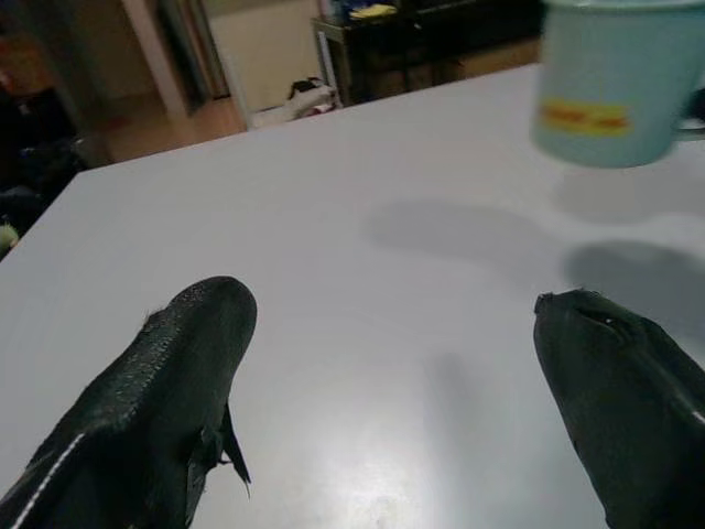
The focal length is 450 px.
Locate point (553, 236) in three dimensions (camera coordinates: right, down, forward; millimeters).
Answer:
(138, -20, 311)

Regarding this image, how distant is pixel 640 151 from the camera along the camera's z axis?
0.218 m

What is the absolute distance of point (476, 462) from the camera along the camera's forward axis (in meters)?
0.192

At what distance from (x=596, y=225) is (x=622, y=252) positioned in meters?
0.033

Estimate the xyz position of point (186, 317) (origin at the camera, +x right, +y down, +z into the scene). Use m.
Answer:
(-0.029, 0.009, 0.077)

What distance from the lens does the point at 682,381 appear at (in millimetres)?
62

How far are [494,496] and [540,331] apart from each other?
0.110 metres

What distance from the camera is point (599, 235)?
0.997ft

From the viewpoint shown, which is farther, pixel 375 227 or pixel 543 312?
pixel 375 227

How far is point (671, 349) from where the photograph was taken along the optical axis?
0.219 feet

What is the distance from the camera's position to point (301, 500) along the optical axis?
188 millimetres

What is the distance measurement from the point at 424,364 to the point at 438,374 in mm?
10

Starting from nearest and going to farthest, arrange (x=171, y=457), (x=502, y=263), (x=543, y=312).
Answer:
1. (x=171, y=457)
2. (x=543, y=312)
3. (x=502, y=263)

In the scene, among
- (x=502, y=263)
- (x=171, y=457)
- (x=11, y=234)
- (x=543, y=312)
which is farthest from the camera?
(x=11, y=234)

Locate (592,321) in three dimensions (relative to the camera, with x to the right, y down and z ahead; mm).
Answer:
(42, 10, 79)

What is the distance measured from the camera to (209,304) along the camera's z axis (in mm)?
88

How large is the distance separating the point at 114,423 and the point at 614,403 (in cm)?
7.5

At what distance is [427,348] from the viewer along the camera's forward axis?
0.249 meters

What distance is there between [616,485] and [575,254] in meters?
0.247

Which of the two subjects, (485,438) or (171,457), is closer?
(171,457)

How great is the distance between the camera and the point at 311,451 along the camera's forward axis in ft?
0.674

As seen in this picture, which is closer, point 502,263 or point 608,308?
point 608,308
